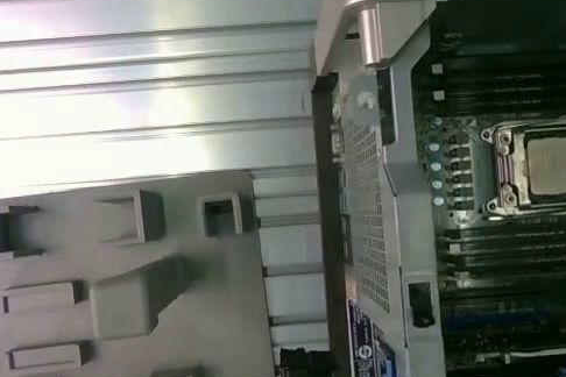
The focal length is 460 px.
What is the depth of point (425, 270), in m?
0.204
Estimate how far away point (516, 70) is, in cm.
36.0
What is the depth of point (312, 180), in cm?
37.3
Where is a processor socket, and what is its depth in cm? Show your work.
Position in the image: (550, 161)
Edges: (542, 121), (550, 211)
Apparent size = sqrt((550 - 542)^2 + (211 - 121)^2) = 90 px
True size ≈ 7.1 cm
Depth = focal length * true size / apparent size = 460 * 7.1 / 90 = 36.3 cm
